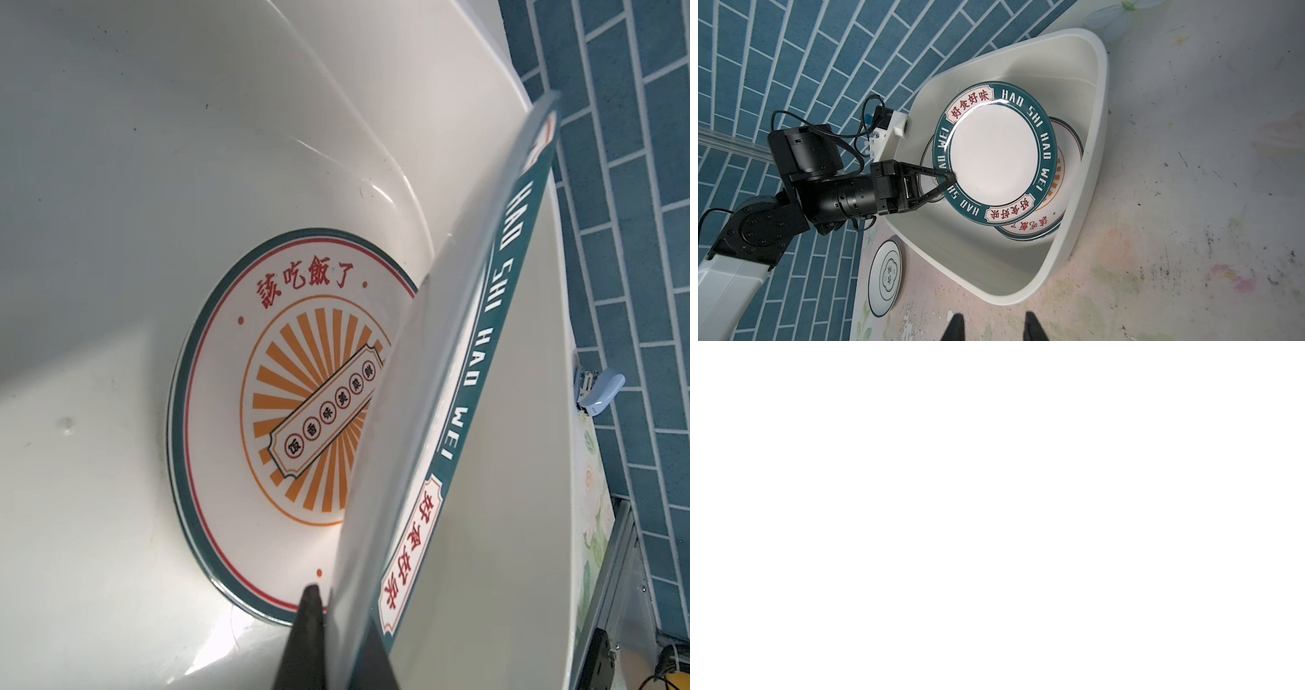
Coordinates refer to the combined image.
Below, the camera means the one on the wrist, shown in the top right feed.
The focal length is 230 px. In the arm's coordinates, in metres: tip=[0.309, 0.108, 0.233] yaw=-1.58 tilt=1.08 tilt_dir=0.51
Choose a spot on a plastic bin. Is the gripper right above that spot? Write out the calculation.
Plastic bin: pixel (1099, 124)
Where the gripper would land: (1126, 307)
Error right in the image ≈ 0.034 m, after correcting for the viewing angle (in raw pixels, the point is left of the landing spot)
Error up in the image ≈ 0.155 m
Image right, in the arm's axes = (cos(yaw), sin(yaw)) = (cos(-1.58), sin(-1.58)) = (-0.009, -1.000)
Image up, in the arm's axes = (-sin(yaw), cos(yaw)) = (1.000, -0.009)
Move = error right · image right + error up · image up = 0.034 · (-0.009, -1.000) + 0.155 · (1.000, -0.009) = (0.155, -0.035) m
Goal = tip + move = (0.309, 0.108) + (0.155, -0.035) = (0.464, 0.073) m
Distance to move = √(0.155² + (-0.035)²) = 0.159 m
Lined up (within 0.02 m)? 0.159 ≥ 0.02, so no
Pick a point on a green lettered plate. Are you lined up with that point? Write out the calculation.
Green lettered plate: pixel (993, 155)
Where the gripper would land: (1126, 307)
Error right in the image ≈ -0.103 m
Error up in the image ≈ 0.180 m
Image right, in the arm's axes = (cos(yaw), sin(yaw)) = (cos(-1.58), sin(-1.58)) = (-0.009, -1.000)
Image up, in the arm's axes = (-sin(yaw), cos(yaw)) = (1.000, -0.009)
Move = error right · image right + error up · image up = -0.103 · (-0.009, -1.000) + 0.180 · (1.000, -0.009) = (0.181, 0.101) m
Goal = tip + move = (0.309, 0.108) + (0.181, 0.101) = (0.490, 0.209) m
Distance to move = √(0.181² + 0.101²) = 0.207 m
Lined up (within 0.02 m)? 0.207 ≥ 0.02, so no
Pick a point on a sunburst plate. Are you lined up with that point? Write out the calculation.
Sunburst plate: pixel (1045, 224)
Where the gripper would land: (1126, 307)
Error right in the image ≈ -0.071 m
Error up in the image ≈ 0.095 m
Image right, in the arm's axes = (cos(yaw), sin(yaw)) = (cos(-1.58), sin(-1.58)) = (-0.009, -1.000)
Image up, in the arm's axes = (-sin(yaw), cos(yaw)) = (1.000, -0.009)
Move = error right · image right + error up · image up = -0.071 · (-0.009, -1.000) + 0.095 · (1.000, -0.009) = (0.096, 0.070) m
Goal = tip + move = (0.309, 0.108) + (0.096, 0.070) = (0.405, 0.178) m
Distance to move = √(0.096² + 0.070²) = 0.119 m
Lined up (within 0.02 m)? 0.119 ≥ 0.02, so no
